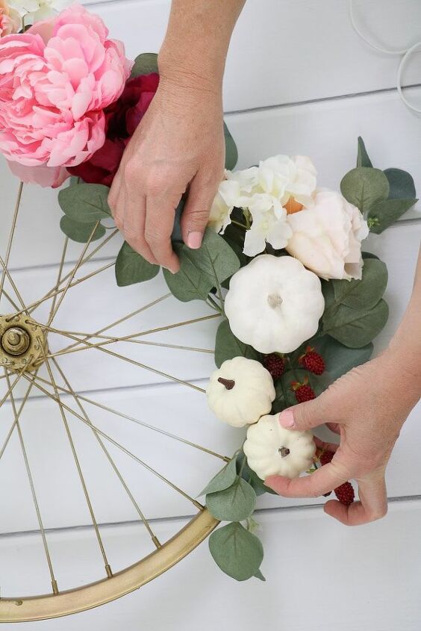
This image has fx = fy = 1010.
### How far is the small white pumpkin at 274,304 from me, looking through this camera? Give it in centimeters.
73.8 cm

### Report the longest visible dimension of the wheel spoke at 77,463. Give it in centimeters.
19.8 cm

### How much jaw opening does the small white pumpkin at 274,304 require? Give it in centimeters.
7.4 cm

### Edge to edge, how wide is the green leaf at 201,268? Give it in centimeters.
4.2 cm

